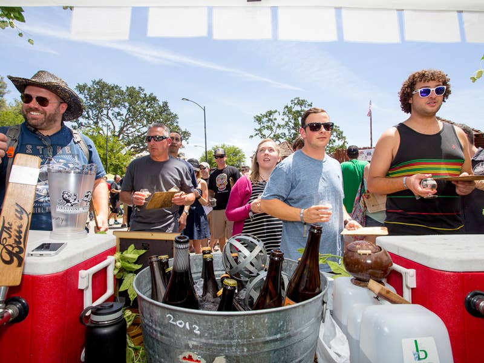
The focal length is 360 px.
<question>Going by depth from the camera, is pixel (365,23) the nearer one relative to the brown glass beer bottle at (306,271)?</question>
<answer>Nope</answer>
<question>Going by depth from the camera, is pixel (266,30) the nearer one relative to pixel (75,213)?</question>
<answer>Nope</answer>
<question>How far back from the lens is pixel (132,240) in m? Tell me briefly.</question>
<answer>Pixel (132,240) lies at roughly 1.22 meters from the camera.</answer>
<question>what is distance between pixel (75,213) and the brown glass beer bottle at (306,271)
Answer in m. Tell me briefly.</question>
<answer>The distance from pixel (75,213) to the brown glass beer bottle at (306,271) is 0.64 meters.</answer>
